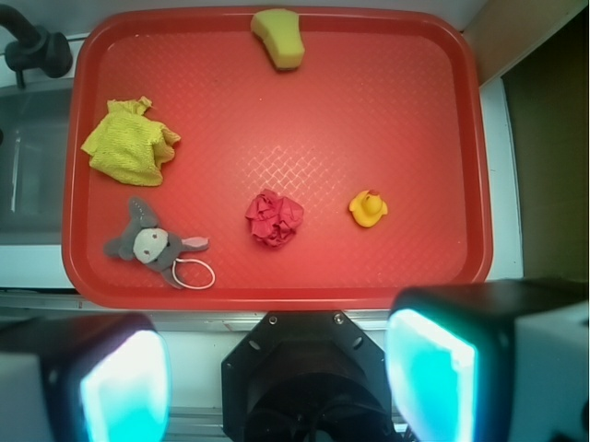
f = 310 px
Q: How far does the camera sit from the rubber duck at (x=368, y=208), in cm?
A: 28.6
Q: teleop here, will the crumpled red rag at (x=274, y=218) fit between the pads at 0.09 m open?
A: yes
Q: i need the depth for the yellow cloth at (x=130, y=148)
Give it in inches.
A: 10.1
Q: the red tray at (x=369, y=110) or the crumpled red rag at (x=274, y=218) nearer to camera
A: crumpled red rag
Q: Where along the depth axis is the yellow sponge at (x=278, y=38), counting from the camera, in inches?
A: 11.1
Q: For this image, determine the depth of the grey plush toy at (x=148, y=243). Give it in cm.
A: 25.5
